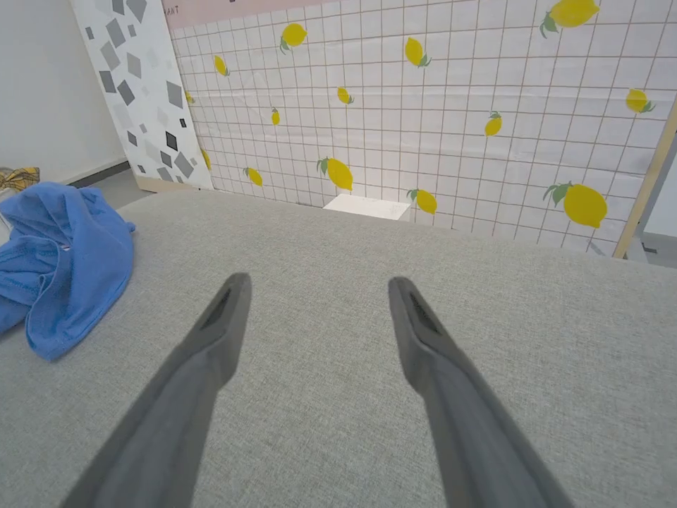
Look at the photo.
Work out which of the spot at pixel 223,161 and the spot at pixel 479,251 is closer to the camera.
the spot at pixel 479,251
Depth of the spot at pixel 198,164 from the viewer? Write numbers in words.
one hundred thirty centimetres
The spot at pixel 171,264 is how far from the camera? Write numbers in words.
thirty-seven centimetres
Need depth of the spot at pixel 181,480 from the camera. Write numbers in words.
six centimetres
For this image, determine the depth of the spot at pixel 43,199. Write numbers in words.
thirty-two centimetres
